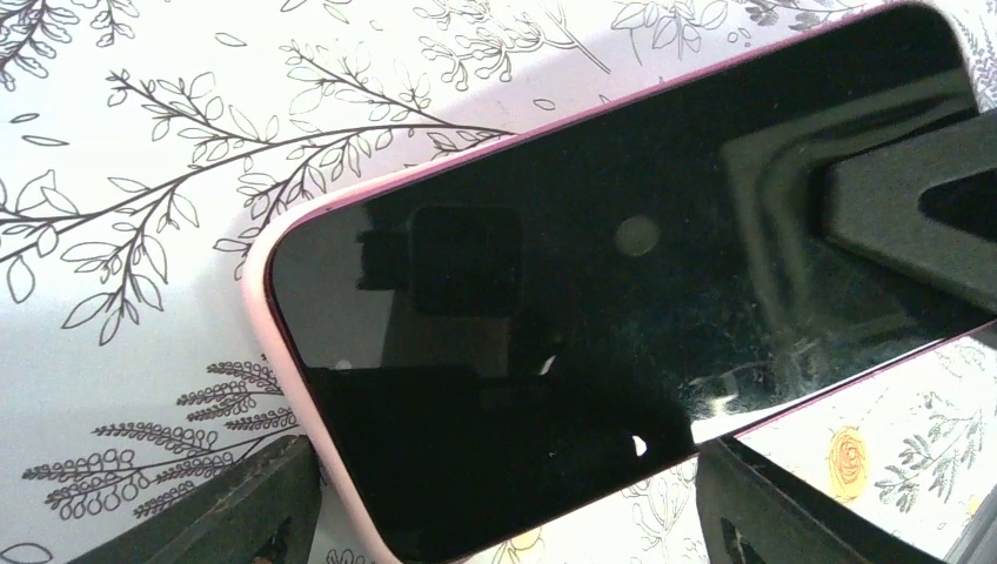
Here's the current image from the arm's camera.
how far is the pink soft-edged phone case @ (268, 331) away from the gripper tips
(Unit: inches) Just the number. 2
